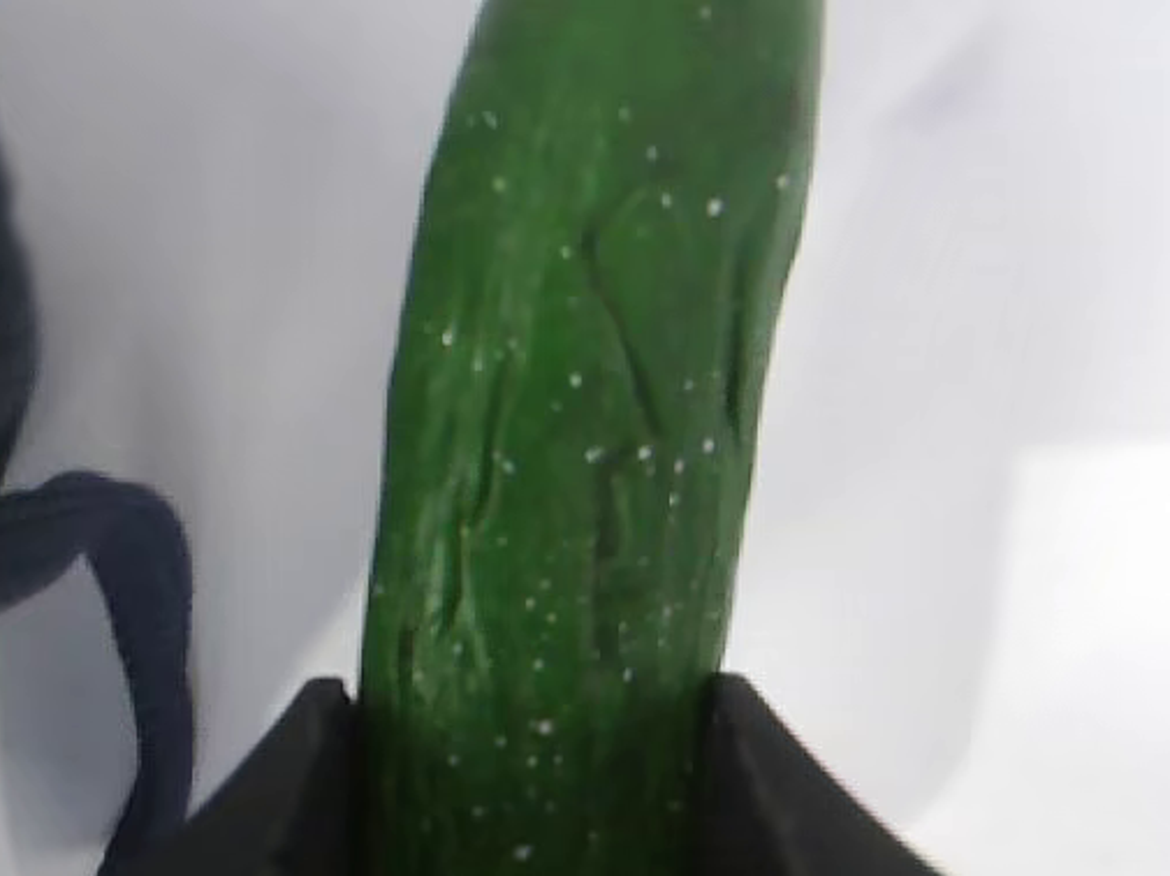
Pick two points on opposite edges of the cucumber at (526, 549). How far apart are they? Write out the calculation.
Actual size ≈ 3.3 cm
Edge pixels: (379, 535), (734, 571)
Size in the image = √((734 − 379)² + (571 − 535)²) = 357 px
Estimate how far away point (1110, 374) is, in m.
0.175
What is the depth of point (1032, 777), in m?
0.182
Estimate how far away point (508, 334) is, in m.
0.095
